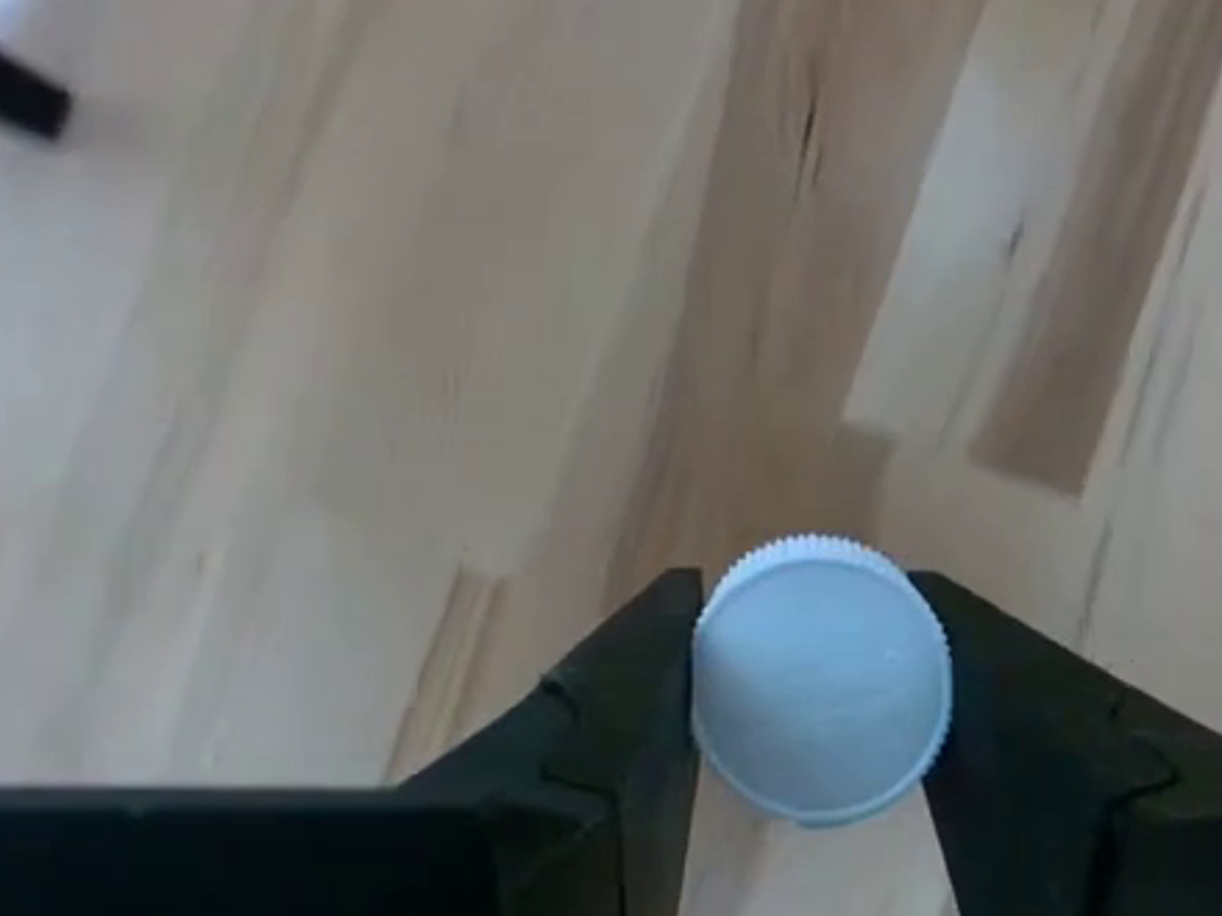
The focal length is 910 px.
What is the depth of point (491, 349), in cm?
16.6
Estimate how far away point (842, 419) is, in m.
0.16
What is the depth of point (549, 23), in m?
0.17
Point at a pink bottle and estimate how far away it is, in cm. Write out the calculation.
Position in the image: (819, 683)
Edges: (822, 535), (822, 828)
Size in the image = 828 - 535 = 293 px
Actual size ≈ 2.8 cm
Distance from the camera = focal length * actual size / size in the image = 910 * 2.8 / 293 = 8.7 cm
